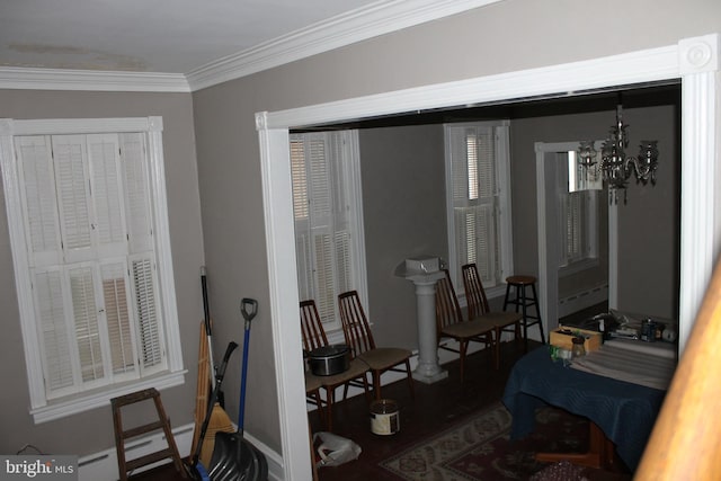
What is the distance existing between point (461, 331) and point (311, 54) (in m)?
3.65

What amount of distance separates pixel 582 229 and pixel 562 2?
7.08m

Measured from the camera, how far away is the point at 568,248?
8539 mm

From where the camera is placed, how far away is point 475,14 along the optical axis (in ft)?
8.23

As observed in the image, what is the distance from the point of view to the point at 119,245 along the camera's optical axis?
4.56 meters

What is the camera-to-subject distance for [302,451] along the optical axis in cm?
422

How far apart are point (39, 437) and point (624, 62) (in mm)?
4302

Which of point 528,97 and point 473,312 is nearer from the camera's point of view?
point 528,97

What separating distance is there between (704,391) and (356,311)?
556 centimetres

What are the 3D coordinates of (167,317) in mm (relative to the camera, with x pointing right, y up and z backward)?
(-1506, -597, -4766)

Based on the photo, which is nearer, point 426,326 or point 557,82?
point 557,82

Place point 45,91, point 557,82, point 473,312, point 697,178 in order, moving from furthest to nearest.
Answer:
point 473,312, point 45,91, point 557,82, point 697,178

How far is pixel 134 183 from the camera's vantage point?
4.59 meters

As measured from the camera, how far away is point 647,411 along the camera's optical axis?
12.1 ft

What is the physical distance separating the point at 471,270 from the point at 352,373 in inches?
88.8

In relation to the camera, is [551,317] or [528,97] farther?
[551,317]

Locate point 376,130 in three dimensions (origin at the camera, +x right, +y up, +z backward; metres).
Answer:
(0.16, 1.08, -6.00)

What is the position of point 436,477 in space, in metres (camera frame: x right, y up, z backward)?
(0.55, -1.70, -4.39)

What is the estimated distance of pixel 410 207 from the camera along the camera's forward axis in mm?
6324

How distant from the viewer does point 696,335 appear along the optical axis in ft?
1.13

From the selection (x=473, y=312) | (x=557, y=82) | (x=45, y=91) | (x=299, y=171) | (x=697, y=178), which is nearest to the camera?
(x=697, y=178)

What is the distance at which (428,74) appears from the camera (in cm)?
275

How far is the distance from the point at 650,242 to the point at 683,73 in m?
4.56
